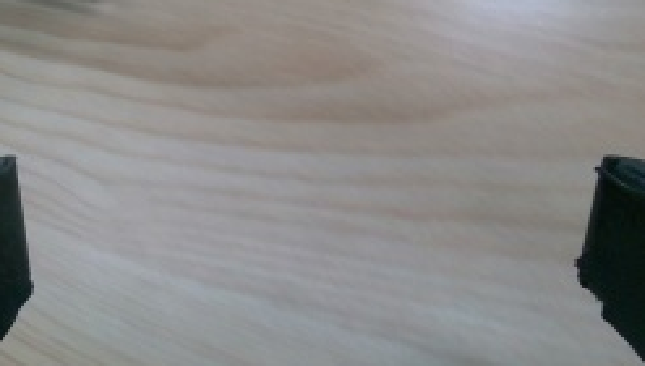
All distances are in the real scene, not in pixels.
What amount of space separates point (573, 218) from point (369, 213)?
0.050 metres

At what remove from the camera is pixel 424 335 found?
0.137m

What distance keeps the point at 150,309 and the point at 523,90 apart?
0.121 metres

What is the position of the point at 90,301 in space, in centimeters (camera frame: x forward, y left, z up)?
(14.1, 5.9, -3.0)

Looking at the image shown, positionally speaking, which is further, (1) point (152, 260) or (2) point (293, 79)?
(2) point (293, 79)

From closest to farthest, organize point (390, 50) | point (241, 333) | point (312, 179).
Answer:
point (241, 333) < point (312, 179) < point (390, 50)

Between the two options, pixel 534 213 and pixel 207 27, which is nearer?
pixel 534 213

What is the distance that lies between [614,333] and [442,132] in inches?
2.48

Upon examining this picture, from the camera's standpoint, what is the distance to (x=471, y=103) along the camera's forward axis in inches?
6.68

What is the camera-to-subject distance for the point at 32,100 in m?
0.173

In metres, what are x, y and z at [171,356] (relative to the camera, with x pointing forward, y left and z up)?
(0.135, 0.036, -0.041)

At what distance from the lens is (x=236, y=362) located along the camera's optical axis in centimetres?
13.4

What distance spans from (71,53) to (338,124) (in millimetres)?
95

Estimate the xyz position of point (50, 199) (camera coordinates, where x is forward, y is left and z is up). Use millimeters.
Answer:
(155, 77, -5)

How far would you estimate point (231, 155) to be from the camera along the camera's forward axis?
162mm

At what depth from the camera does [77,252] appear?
14.7 cm

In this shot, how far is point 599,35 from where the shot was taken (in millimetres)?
181

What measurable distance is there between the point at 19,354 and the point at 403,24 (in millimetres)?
146

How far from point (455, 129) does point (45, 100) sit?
0.416 ft

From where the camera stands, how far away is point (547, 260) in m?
0.146

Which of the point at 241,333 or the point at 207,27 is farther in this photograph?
the point at 207,27

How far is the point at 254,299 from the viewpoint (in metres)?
0.141

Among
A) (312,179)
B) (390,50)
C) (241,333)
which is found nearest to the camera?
(241,333)
